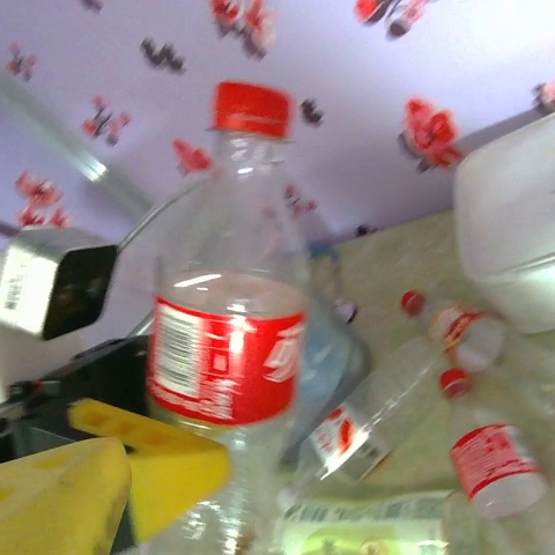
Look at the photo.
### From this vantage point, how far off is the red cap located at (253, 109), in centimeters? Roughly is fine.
16 centimeters

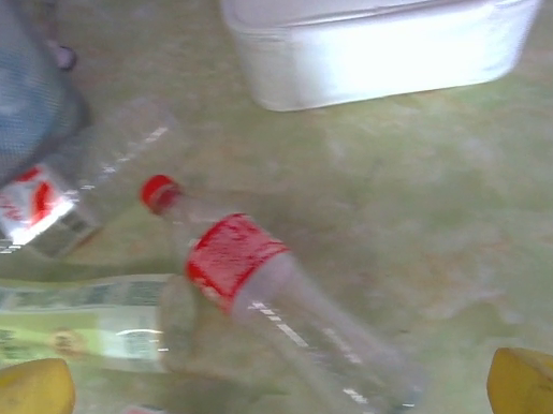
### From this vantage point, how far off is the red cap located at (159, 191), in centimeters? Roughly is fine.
33 centimeters

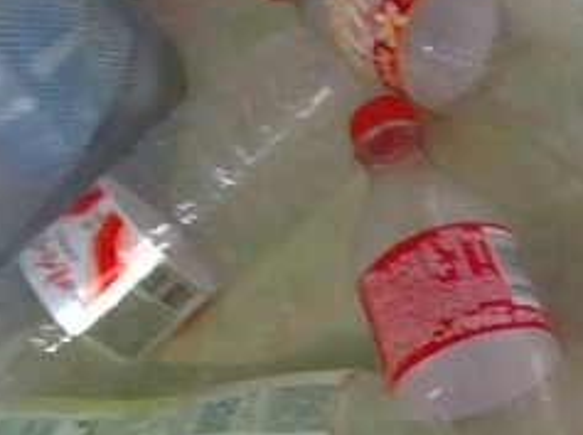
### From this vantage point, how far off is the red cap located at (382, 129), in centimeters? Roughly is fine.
39 centimeters

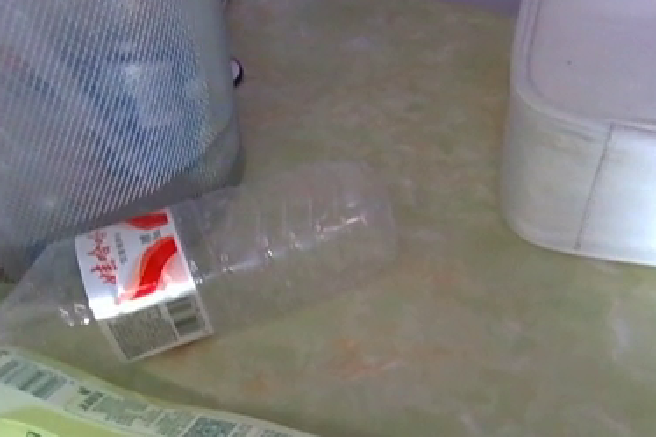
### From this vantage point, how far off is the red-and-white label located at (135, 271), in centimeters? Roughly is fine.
32 centimeters

